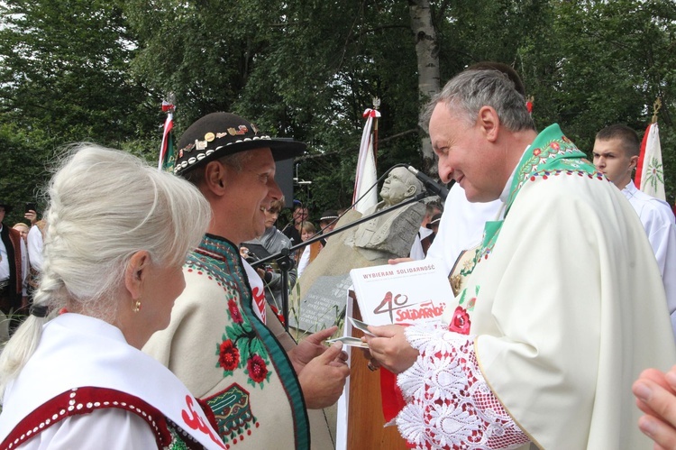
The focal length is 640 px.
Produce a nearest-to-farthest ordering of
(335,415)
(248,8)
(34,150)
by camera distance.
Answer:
(335,415) → (248,8) → (34,150)

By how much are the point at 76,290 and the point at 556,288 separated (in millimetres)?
1229

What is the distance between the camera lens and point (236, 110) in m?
15.3

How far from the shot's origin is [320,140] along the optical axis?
16031mm

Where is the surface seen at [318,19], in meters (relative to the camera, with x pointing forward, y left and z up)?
(12.97, 0.39, 4.18)

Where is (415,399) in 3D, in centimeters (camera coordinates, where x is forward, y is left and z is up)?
(192, -24, -53)

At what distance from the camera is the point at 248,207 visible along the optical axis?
2223mm

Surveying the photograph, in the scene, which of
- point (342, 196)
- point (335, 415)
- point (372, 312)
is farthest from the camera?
point (342, 196)

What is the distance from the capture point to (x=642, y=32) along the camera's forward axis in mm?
15562

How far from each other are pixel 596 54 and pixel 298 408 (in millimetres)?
16570

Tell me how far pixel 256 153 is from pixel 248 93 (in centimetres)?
1357

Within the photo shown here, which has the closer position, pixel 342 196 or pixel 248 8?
pixel 248 8

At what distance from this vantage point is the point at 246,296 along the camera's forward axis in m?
2.08

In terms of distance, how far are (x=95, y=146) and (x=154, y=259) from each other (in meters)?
0.35

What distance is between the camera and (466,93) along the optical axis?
2.22 metres

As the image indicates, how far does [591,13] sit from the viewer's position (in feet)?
54.7

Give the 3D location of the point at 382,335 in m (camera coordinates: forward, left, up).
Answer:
(2.13, -0.15, -0.37)

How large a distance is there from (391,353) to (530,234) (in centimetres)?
58

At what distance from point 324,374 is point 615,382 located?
0.88 m

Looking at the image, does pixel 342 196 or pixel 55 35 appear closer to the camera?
pixel 342 196

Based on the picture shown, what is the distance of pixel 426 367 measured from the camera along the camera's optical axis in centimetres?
193

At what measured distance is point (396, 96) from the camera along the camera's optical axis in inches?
611

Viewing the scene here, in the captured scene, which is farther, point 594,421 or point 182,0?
point 182,0
